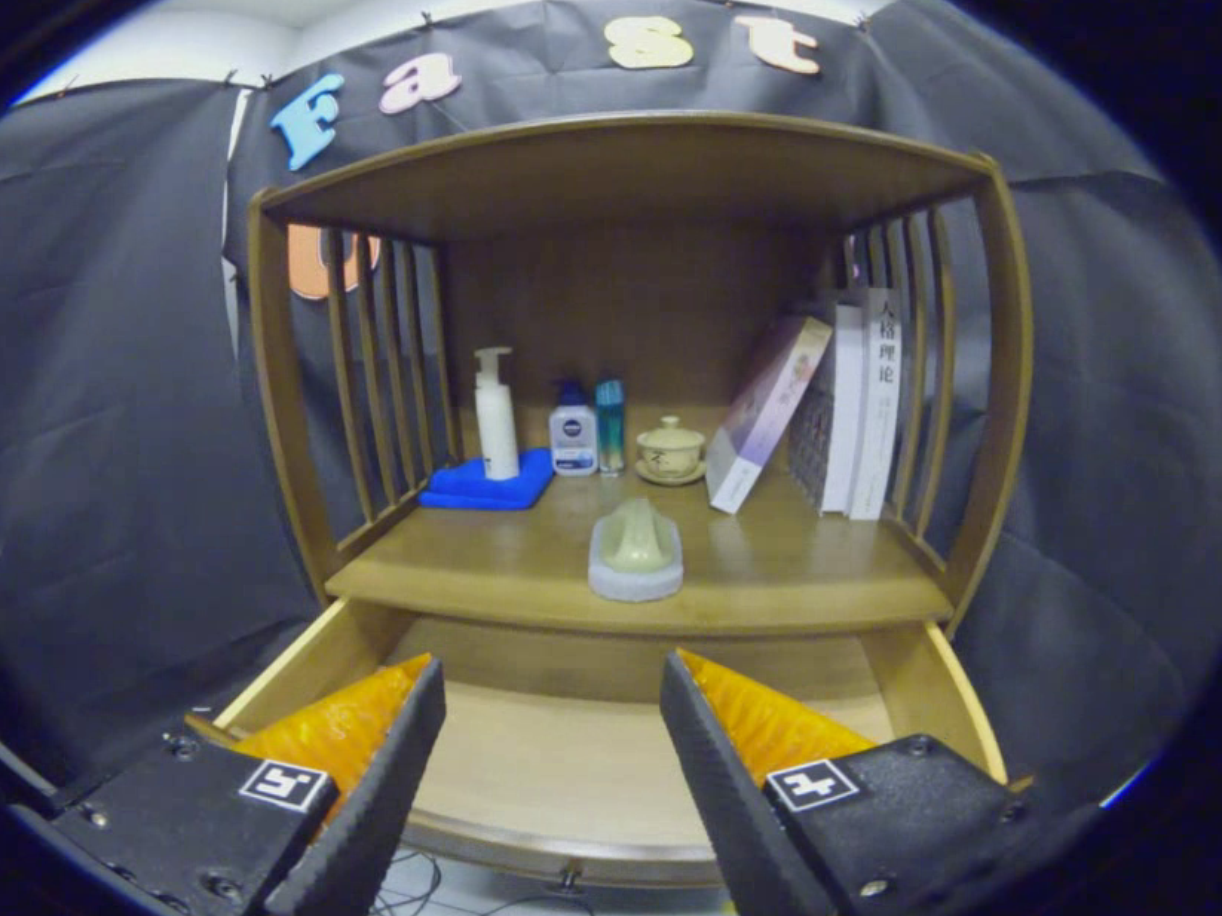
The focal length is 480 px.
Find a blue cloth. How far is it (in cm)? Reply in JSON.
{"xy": [458, 490], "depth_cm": 55.0}
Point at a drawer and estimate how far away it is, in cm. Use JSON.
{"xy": [550, 795], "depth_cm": 27.8}
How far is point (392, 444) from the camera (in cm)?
53.8
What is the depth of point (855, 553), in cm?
36.7
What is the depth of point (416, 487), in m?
0.56
